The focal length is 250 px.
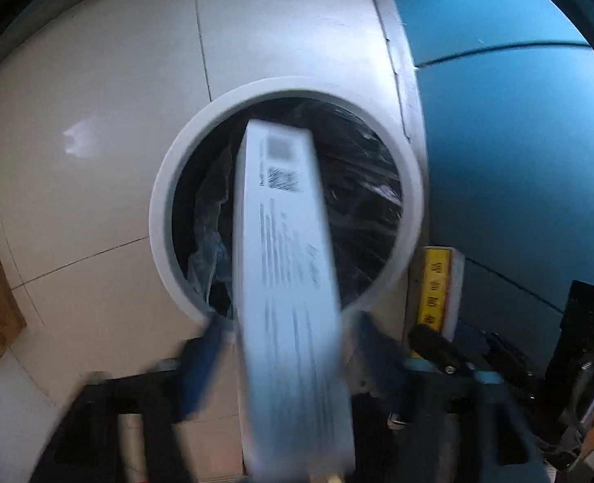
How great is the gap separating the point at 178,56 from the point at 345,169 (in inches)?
13.14

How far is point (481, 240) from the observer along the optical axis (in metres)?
0.316

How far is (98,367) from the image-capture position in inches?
15.93

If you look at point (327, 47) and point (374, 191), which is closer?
point (374, 191)

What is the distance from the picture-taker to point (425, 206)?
1.447 feet

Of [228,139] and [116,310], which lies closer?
[228,139]

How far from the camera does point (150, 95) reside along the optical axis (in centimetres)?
30.3

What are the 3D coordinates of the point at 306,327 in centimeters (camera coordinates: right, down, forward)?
(0.4, 3.4, 9.5)

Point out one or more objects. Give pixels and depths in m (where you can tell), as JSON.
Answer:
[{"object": "long white box", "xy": [288, 282], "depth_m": 0.101}, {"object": "white bin", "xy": [173, 200], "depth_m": 0.157}, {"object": "white tiled floor", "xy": [83, 94]}]

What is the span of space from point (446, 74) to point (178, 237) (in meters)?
0.425

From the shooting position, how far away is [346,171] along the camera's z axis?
0.849ft

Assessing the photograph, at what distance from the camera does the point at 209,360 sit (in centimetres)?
8.2

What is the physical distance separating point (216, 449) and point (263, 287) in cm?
90.7

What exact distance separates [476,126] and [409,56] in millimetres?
191

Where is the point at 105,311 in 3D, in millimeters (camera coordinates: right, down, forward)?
(-378, 139, 378)

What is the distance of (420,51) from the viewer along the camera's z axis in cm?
29.7

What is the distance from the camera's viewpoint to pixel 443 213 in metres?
0.396

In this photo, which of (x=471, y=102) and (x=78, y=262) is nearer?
(x=471, y=102)
